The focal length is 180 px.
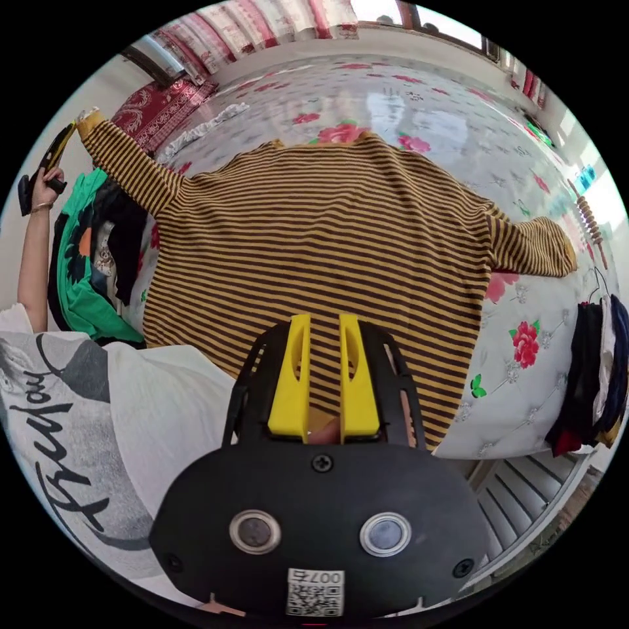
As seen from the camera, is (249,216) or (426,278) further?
(249,216)

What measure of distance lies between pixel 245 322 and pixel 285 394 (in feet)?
0.73

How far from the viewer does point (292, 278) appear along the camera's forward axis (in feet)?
0.87

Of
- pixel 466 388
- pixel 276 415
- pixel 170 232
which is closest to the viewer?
pixel 276 415

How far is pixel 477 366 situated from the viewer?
19.9 centimetres

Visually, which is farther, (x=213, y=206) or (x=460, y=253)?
(x=213, y=206)

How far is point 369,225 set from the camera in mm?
248

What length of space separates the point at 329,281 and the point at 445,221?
0.729ft

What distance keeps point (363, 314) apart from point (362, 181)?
0.24 m

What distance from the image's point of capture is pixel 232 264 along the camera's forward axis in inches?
11.43

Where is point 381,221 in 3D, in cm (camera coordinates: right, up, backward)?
(9.9, 15.3, -24.6)

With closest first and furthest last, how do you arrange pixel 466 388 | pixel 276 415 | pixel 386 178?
pixel 276 415, pixel 466 388, pixel 386 178

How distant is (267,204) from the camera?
0.29 m

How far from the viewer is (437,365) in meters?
0.21

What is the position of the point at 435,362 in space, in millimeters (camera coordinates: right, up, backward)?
(155, -52, -207)

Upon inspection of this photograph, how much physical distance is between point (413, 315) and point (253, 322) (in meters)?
0.23

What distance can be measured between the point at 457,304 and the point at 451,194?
21.2 cm

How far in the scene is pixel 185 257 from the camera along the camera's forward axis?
0.32 metres

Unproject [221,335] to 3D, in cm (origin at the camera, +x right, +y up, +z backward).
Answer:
(-15.4, -2.1, -27.6)

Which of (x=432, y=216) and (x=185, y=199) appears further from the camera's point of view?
(x=185, y=199)

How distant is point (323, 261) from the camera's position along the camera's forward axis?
0.842ft

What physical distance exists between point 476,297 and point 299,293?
257mm

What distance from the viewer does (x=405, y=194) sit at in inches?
9.50
